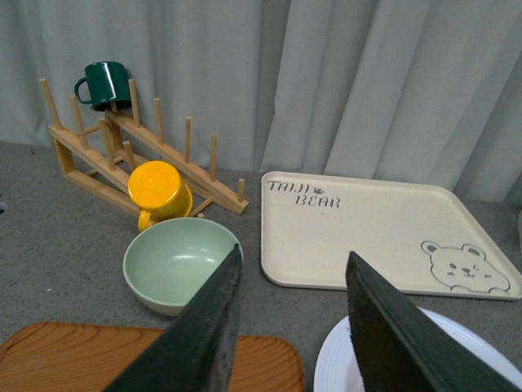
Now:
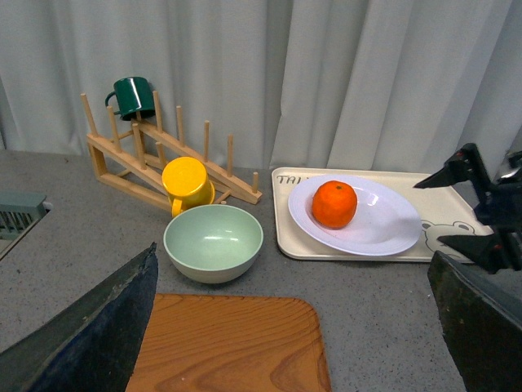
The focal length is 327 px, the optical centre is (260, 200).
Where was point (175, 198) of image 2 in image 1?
[143, 210]
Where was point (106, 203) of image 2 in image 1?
[70, 206]
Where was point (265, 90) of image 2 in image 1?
[258, 84]
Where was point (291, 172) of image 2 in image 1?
[284, 178]
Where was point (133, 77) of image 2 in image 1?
[107, 62]
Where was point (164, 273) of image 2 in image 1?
[125, 298]
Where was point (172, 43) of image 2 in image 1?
[152, 25]
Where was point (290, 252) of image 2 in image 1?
[274, 277]
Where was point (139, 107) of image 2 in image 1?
[113, 97]
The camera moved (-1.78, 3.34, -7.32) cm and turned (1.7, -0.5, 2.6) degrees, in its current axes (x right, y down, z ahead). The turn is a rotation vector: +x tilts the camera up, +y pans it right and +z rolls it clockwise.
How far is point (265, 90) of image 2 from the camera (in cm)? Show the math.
Match in image 1: (258, 84)
Lens distortion: small
Without the rotation = (258, 84) rotated by (-1.7, 0.5, -2.6) degrees = (256, 95)
Shift in x = 256 − 265 = -9 px, too small to triangulate
Depth by eye ≈ 63.7 cm
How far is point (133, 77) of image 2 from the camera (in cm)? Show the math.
Match in image 1: (107, 62)
Lens distortion: small
Without the rotation = (107, 62) rotated by (-1.7, 0.5, -2.6) degrees = (106, 81)
Shift in x = 106 − 133 = -27 px
Pixels from centre = 106 − 260 = -154 px
Depth = (focal length × move right − pixels from centre × move ahead) ÷ shift = (327 × (-1.78) − (-154) × (-7.32)) ÷ (-27) = (-582.06 − 1127.28) ÷ (-27) = -1709.34 ÷ (-27) = 63.3 cm
